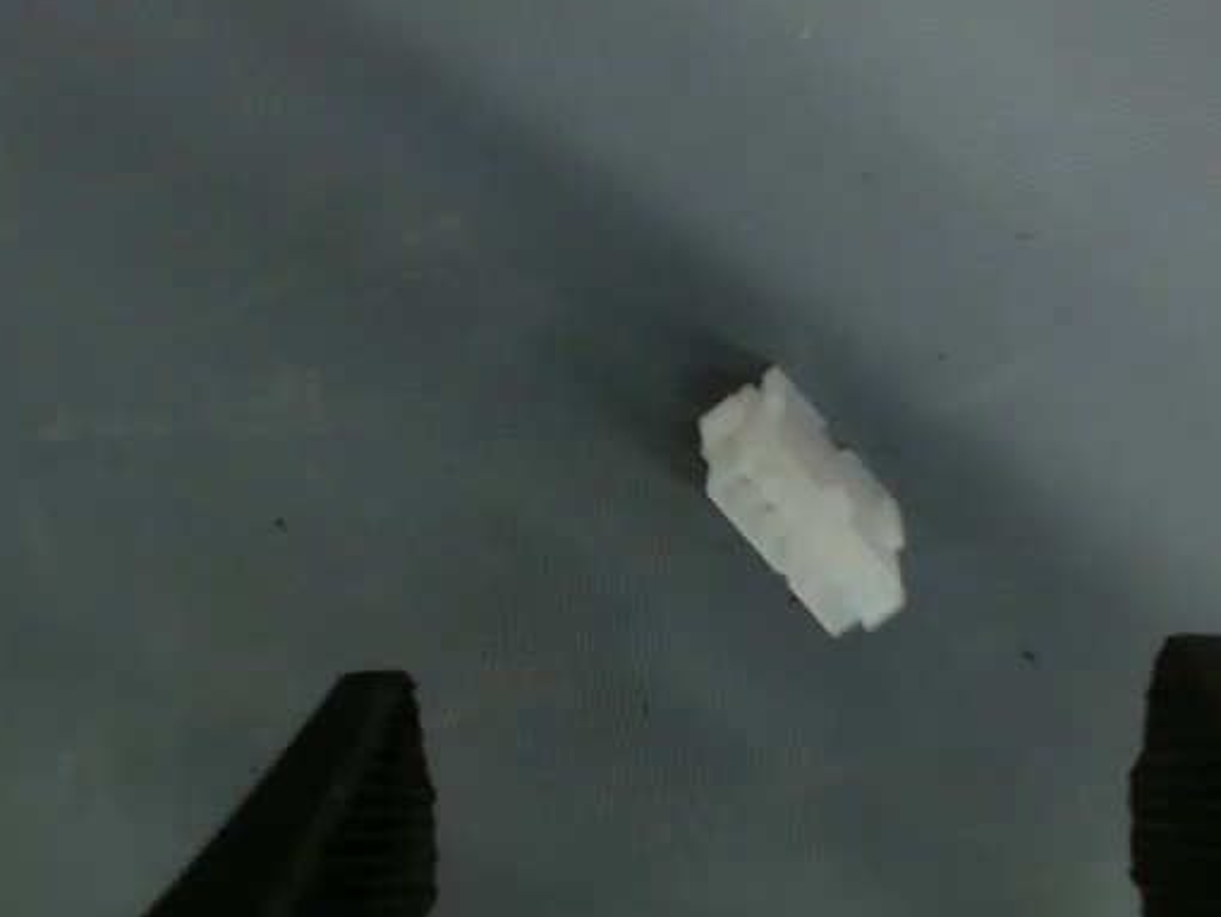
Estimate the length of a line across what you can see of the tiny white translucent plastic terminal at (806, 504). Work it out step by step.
Physical size ≈ 3.1 cm
Edge pixels: (718, 402), (899, 612)
Size in the image = √((899 - 718)² + (612 - 402)²) = 277 px
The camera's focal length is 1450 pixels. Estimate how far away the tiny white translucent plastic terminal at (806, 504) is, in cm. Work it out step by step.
Distance = focal length · physical size / size in the image = 1450 · 3.1 / 277 = 16.2 cm
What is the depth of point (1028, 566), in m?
0.173
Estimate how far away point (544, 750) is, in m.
0.177
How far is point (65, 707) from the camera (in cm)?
17.3
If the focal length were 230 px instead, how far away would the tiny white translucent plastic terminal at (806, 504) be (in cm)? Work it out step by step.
Distance = focal length · physical size / size in the image = 230 · 3.1 / 277 = 2.6 cm
